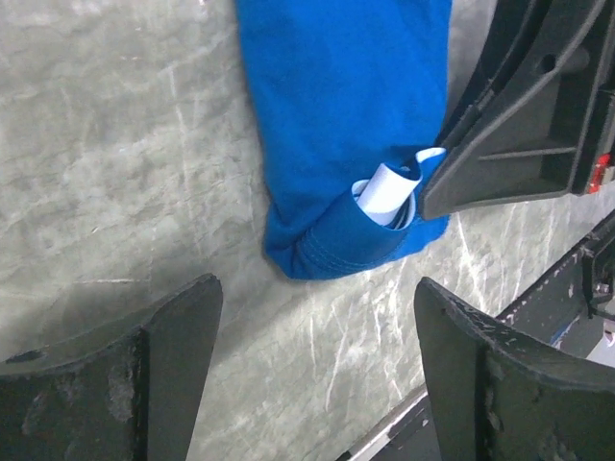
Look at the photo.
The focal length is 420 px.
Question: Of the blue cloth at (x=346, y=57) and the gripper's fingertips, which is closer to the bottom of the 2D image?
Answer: The gripper's fingertips are closer to the bottom edge than the blue cloth at (x=346, y=57).

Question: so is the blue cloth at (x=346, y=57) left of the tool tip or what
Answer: No.

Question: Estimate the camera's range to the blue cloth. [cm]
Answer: It's about 16.0 cm away.

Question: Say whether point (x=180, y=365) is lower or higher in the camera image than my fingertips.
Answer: In the camera image, point (x=180, y=365) appears lower than the fingertips.

